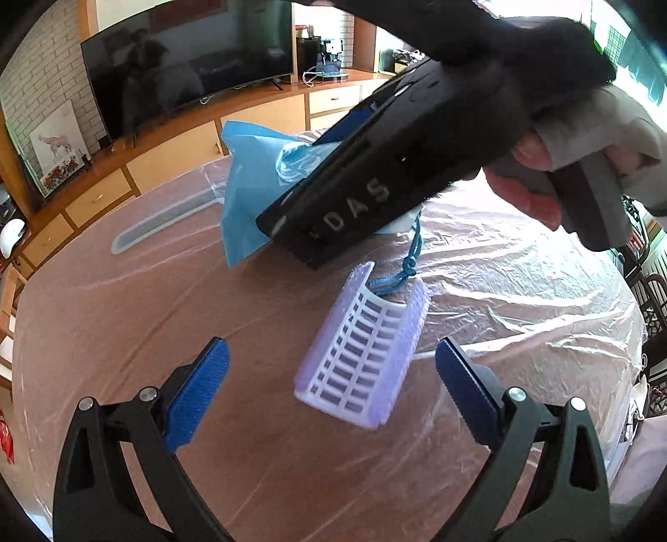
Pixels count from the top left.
How far is the point at column 125, row 336 from where the picture was taken?
a: 12.7 centimeters
b: 5.8 centimeters
c: 1.2 centimeters
d: 2.7 centimeters
Answer: a
Tell me how far it is between the bag @ column 254, row 184 and the table @ column 125, row 317.
a: 20.6 centimeters
b: 5.2 centimeters
c: 8.2 centimeters
d: 13.0 centimeters
Answer: d
Give me the range from the camera to the bag @ column 254, row 184.
a: 26.0 centimeters
b: 12.4 centimeters
c: 37.7 centimeters
d: 17.9 centimeters
Answer: b
What's the camera's distance to the point at column 128, row 388?
a: 31.8 centimeters
b: 10.7 centimeters
c: 6.2 centimeters
d: 18.5 centimeters
Answer: b
Distance of the table @ column 125, row 317 from camera < 24 centimeters?
a: Yes
b: No
Answer: a
Please tell me the depth of the point at column 491, row 377 as seen from the camera.
a: 11.1 centimeters
b: 7.3 centimeters
c: 16.6 centimeters
Answer: b
